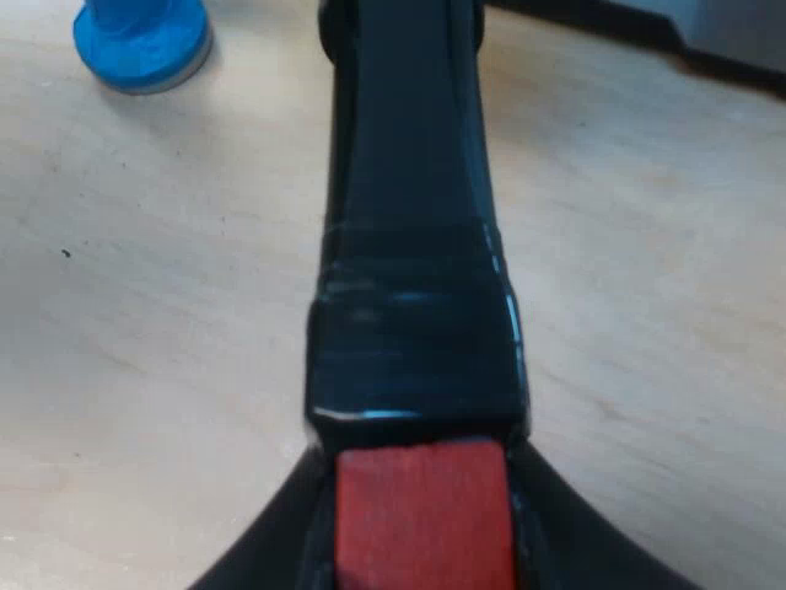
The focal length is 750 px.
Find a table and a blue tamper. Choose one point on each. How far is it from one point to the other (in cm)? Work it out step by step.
Table: pixel (160, 320), depth ≈ 25.6 cm
Blue tamper: pixel (141, 43), depth ≈ 27.6 cm
Difference across the image ≈ 10.2 cm
Depth difference = 27.6 − 25.6 = 2.0 cm
Distance = √(difference across the image² + depth difference²) = √(10.2² + 2.0²) = 10.4 cm
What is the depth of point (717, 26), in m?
0.254
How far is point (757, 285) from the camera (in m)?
0.251
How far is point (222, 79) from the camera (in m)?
0.294
